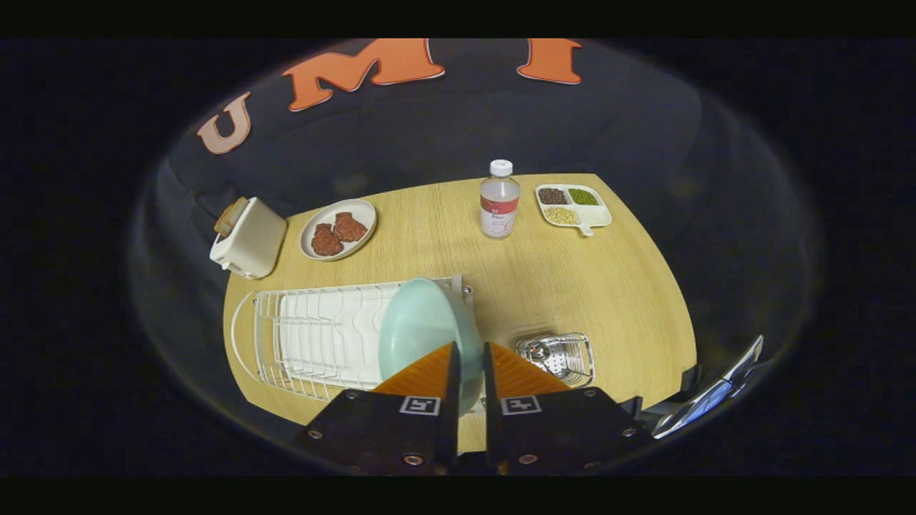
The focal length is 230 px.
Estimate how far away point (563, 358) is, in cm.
31.2
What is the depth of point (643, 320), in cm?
33.3
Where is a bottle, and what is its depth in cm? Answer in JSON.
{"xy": [501, 190], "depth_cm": 31.0}
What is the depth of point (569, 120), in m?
0.384
